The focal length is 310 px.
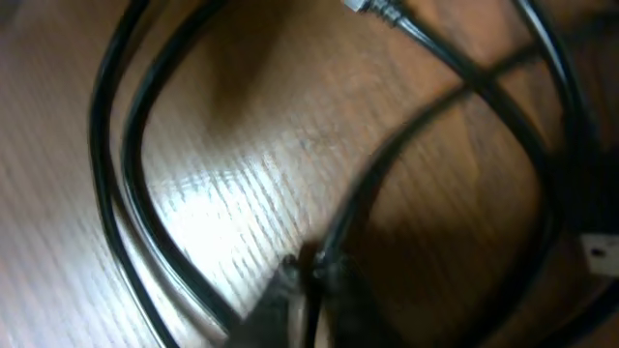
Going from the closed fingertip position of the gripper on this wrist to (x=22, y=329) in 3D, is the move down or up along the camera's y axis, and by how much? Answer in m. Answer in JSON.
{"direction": "down", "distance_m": 0.026}

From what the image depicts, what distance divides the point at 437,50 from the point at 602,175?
5.5 centimetres

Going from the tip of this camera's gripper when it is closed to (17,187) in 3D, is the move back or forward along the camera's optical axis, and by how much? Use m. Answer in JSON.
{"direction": "forward", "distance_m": 0.020}

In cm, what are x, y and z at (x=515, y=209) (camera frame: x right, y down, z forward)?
(5.9, 1.0, 8.8)

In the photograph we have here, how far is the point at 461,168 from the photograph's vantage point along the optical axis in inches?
3.51

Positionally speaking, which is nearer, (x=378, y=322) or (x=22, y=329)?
(x=378, y=322)

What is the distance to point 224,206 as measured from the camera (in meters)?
0.102

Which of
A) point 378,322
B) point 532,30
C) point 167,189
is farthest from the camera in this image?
point 167,189

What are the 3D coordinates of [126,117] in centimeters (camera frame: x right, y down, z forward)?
(-6.1, -1.9, 10.5)

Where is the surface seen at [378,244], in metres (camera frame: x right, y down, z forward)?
(0.022, 0.022, 0.095)

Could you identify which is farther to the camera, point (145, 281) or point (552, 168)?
point (145, 281)

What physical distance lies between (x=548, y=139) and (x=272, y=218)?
0.268ft

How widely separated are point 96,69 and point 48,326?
0.098 m

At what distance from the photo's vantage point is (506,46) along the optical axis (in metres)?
0.085

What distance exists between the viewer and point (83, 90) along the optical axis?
0.350 feet

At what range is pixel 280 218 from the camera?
0.099 metres

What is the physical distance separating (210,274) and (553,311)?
0.104 m

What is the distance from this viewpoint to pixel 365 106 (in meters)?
0.092

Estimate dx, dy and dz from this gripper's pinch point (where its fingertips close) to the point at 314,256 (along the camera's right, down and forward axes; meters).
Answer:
(0.003, -0.009, 0.003)

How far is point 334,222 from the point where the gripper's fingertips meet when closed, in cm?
2.1

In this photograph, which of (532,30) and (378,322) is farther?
(532,30)

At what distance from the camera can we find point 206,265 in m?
0.105

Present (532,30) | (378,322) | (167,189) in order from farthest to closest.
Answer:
1. (167,189)
2. (532,30)
3. (378,322)

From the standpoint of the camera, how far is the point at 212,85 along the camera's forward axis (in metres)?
0.099

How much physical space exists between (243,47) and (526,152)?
0.087 meters

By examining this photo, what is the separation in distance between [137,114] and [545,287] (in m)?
0.135

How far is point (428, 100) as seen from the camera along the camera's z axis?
0.089m
